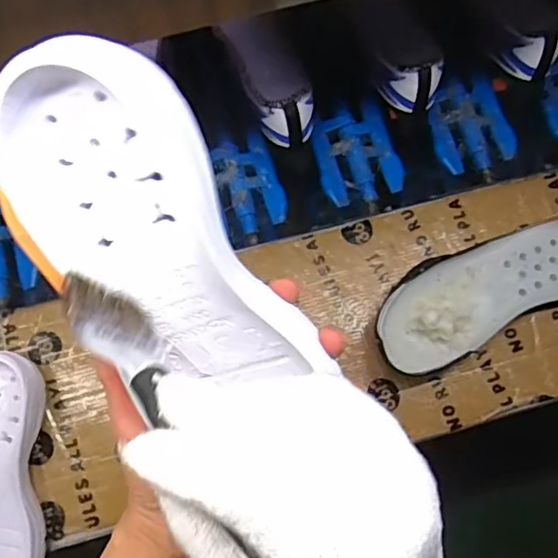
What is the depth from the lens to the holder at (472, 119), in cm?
66.8
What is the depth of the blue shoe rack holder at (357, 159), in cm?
66.7
